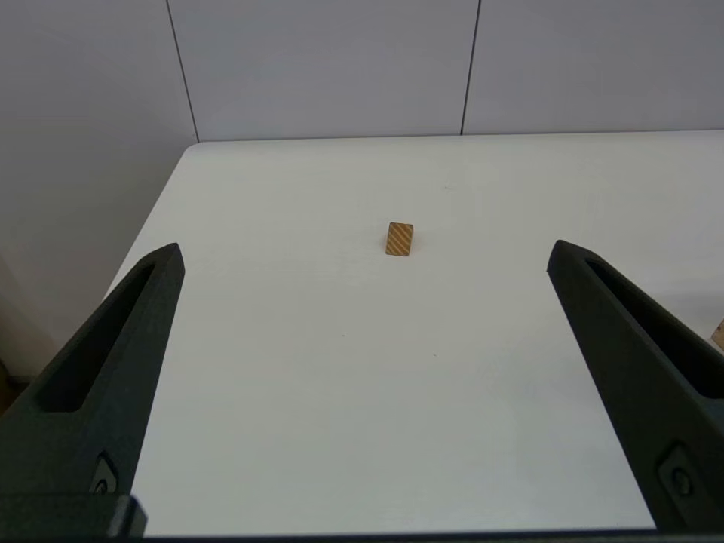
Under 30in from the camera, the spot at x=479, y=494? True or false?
True.
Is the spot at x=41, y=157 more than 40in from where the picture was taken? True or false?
False.
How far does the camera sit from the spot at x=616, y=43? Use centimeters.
68.0
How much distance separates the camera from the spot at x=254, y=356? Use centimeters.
41.1
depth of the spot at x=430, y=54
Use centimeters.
67.5
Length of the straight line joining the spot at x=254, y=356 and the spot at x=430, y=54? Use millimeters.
491
